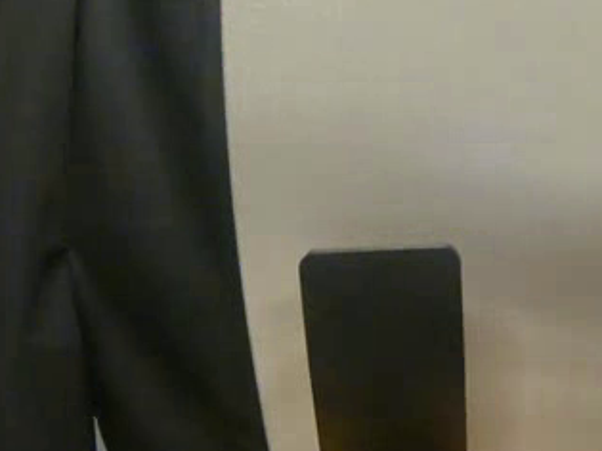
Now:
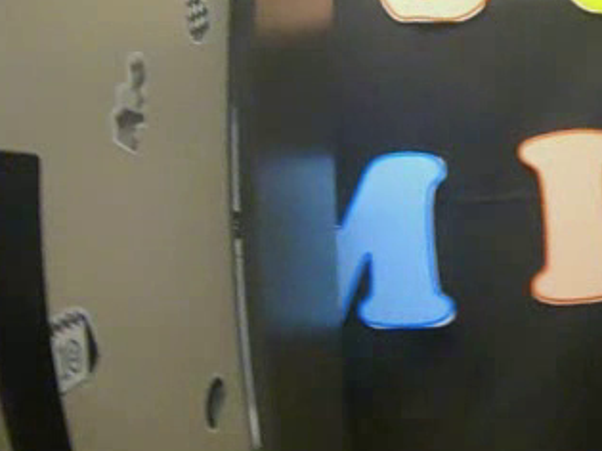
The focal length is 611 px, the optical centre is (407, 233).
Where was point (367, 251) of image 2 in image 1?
out of view
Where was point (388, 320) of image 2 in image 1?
out of view
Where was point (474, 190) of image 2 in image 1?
out of view
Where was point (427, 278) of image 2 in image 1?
out of view
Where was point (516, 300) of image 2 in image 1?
out of view
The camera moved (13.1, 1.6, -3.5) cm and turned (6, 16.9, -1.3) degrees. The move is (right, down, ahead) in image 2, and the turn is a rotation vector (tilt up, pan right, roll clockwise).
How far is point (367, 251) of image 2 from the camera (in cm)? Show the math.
Same point in image 1: out of view, so can't triangulate
Estimated depth: about 85.3 cm
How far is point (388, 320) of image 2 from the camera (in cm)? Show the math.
Same point in image 1: out of view, so can't triangulate
Estimated depth: about 85.6 cm
